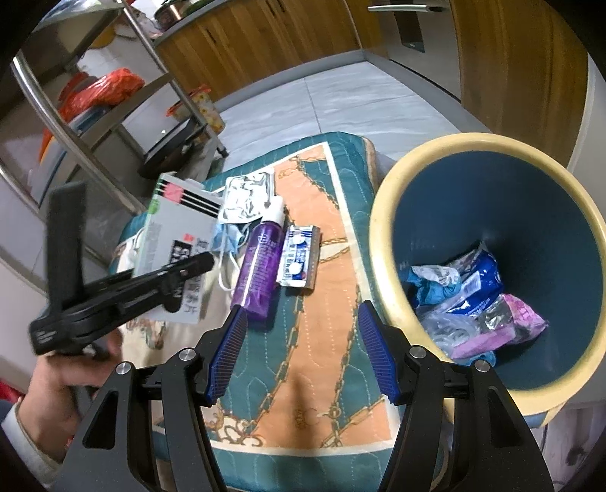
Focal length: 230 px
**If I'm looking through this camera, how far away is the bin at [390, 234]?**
6.2 inches

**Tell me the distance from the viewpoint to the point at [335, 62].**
44.8 inches

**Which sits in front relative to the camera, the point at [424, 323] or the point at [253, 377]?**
the point at [253, 377]

